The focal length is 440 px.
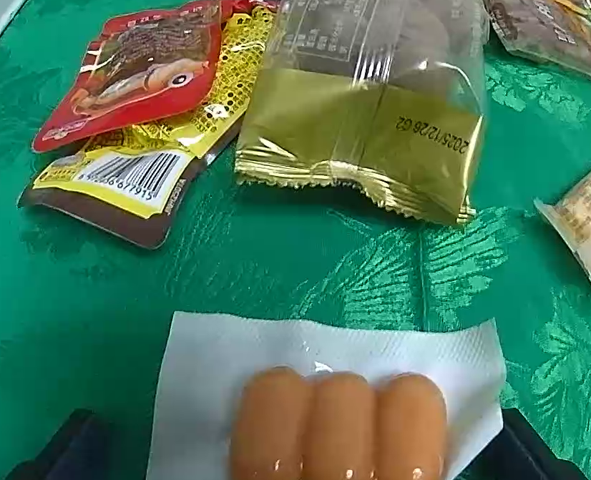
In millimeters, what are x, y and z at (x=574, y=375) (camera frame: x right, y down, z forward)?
(85, 39, 110)

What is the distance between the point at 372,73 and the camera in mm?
115

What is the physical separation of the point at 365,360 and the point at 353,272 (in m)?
0.03

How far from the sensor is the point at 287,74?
4.69 inches

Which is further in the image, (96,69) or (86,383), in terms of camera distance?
(96,69)

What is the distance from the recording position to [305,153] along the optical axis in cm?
12.5

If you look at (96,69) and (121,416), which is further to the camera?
(96,69)

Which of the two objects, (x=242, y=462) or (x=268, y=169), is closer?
(x=242, y=462)

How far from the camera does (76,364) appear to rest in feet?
0.37

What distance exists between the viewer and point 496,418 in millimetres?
94

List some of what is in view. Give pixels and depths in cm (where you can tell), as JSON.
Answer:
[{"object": "yellow barcoded packet", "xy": [144, 152], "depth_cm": 14.2}, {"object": "red packet", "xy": [137, 75], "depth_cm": 16.4}, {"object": "gold-and-clear bag", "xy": [372, 81]}, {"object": "sausage pack", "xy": [322, 438], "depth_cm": 9.3}]

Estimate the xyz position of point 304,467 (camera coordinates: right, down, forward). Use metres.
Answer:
(0.002, 0.052, 0.092)

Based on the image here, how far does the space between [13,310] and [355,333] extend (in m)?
0.11

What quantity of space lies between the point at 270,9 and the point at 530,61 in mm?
133

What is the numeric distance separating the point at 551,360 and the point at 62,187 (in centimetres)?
16.3

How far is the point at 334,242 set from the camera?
0.13 m

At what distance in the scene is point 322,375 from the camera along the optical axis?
107 millimetres

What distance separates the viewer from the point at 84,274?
129mm
